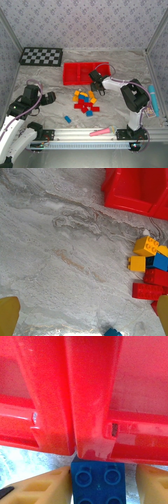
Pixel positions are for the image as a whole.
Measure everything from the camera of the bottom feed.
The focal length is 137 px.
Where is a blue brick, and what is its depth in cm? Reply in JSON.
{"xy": [98, 483], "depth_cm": 8.0}
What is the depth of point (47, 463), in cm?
9.8
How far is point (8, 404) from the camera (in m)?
0.05
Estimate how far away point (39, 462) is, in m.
0.10
